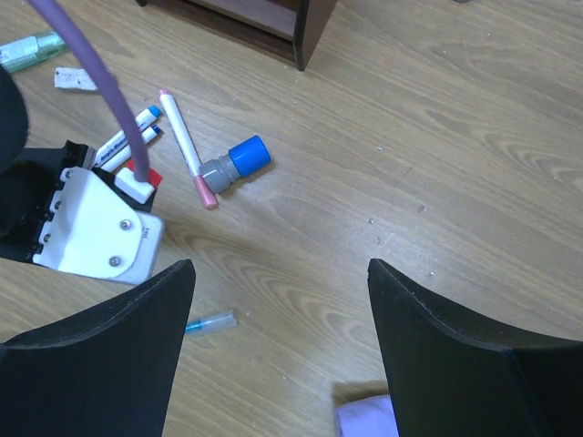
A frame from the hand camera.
How far does the camera sit from the blue cap at [250, 157]? (Unit: cm) Number only.
31.4
Ignore everything else; how wide is the blue cap at [250, 157]? (Unit: cm) Number only.
3.1
Estimate the camera's range to the marker at [168, 104]. (Unit: cm) Number only.
34.0
